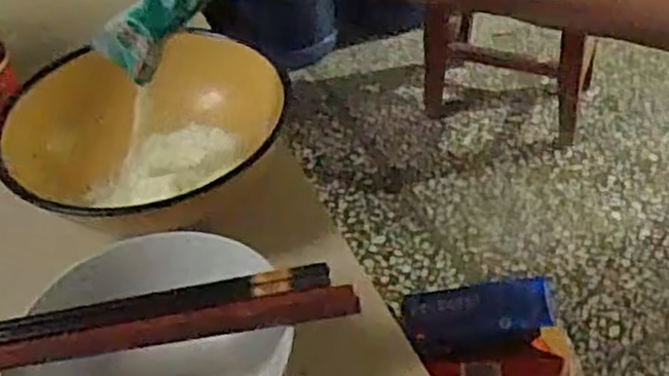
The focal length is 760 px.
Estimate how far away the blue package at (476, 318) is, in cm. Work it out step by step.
Edge pixels: (403, 331), (553, 304)
Actual span ~ 15.0 cm
Apparent span = sqrt((553 - 403)**2 + (331 - 304)**2) = 152 px
Depth = focal length * actual span / apparent span = 760 * 15.0 / 152 = 75.0 cm
